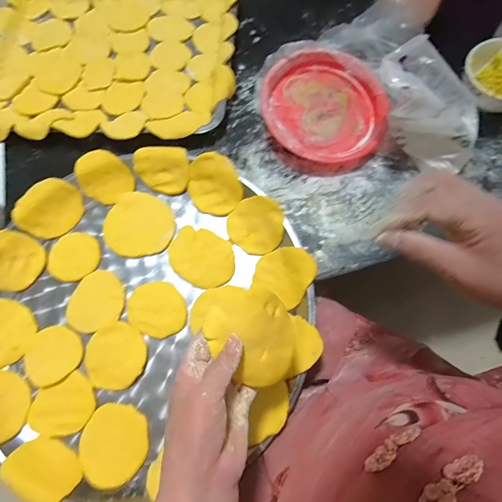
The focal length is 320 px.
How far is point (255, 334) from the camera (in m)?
0.283
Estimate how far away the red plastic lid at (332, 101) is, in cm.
48.6
